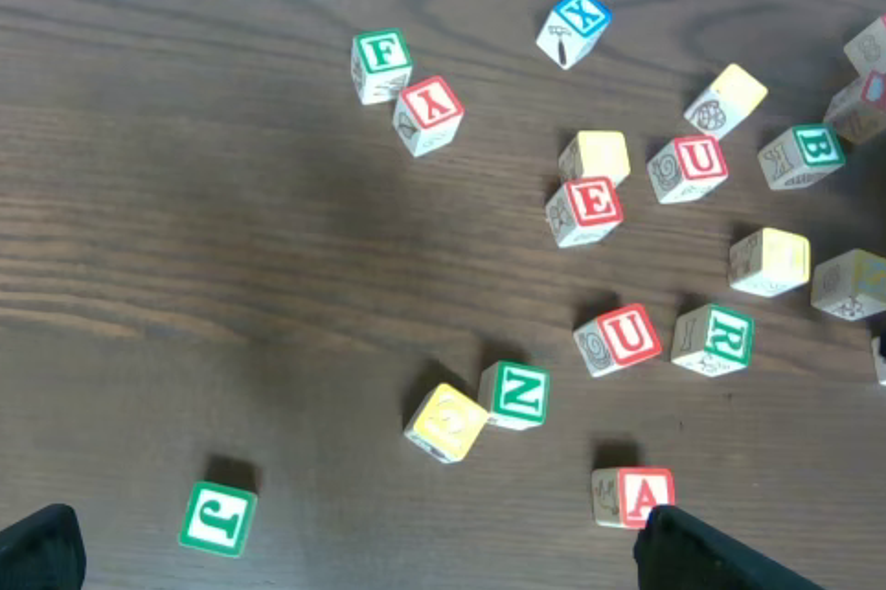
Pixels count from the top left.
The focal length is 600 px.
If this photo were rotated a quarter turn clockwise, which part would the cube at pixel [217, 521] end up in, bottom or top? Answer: Top.
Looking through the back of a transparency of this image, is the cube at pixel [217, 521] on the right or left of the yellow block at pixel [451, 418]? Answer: Right.
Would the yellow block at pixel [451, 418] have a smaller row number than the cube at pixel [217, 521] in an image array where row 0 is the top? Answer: Yes.
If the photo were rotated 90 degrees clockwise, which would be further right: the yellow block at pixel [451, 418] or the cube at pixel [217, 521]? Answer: The yellow block.
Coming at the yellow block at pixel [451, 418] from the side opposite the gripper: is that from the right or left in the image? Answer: Right.
